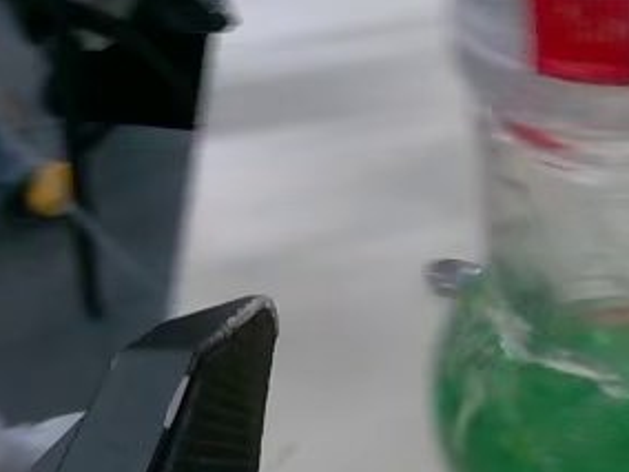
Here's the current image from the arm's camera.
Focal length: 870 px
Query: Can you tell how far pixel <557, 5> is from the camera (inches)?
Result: 3.1
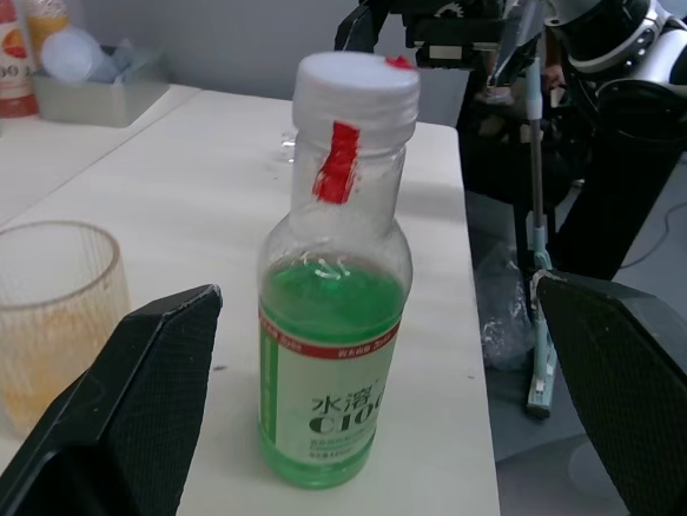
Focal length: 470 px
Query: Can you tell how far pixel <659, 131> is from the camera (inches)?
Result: 13.1
